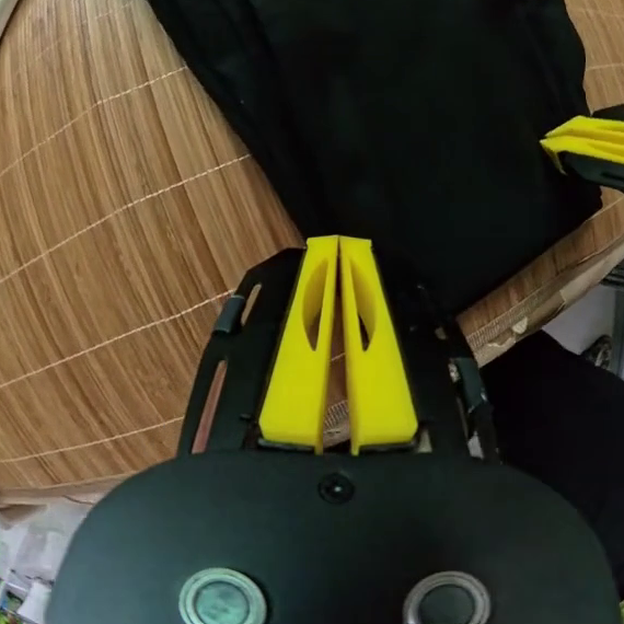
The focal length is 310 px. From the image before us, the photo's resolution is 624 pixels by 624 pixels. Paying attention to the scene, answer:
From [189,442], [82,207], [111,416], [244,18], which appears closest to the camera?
[189,442]

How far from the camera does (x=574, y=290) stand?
0.685ft

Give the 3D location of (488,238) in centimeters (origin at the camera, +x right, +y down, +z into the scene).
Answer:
(10.6, -4.1, 16.2)

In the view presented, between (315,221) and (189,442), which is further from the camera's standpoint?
(315,221)

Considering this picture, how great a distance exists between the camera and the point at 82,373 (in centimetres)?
17.0

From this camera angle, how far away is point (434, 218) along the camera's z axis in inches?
6.12

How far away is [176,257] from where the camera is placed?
6.11 inches

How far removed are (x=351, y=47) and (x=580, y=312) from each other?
133.0 cm

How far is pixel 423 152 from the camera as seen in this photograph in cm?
14.4

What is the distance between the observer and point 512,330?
0.206 m

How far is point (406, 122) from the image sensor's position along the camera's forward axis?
0.137 metres

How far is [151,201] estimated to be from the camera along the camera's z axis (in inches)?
5.69

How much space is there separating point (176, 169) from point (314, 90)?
0.083m

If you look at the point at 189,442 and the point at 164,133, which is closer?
the point at 189,442

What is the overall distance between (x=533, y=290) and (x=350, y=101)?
0.188 m

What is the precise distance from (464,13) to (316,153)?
13.7cm

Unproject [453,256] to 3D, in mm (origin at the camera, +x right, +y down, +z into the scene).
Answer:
(81, -30, 163)

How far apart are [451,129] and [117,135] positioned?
0.614ft

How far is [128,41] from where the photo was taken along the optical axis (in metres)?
0.112

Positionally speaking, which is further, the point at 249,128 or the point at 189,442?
the point at 249,128

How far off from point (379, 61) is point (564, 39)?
0.548 ft

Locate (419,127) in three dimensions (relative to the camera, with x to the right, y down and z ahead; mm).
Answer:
(58, -97, 139)

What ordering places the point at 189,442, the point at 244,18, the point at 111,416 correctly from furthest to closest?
1. the point at 111,416
2. the point at 244,18
3. the point at 189,442
